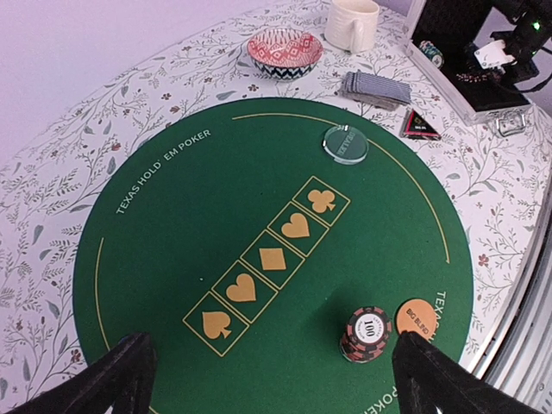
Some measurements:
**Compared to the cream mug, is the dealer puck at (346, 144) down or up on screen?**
down

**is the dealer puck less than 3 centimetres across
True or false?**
false

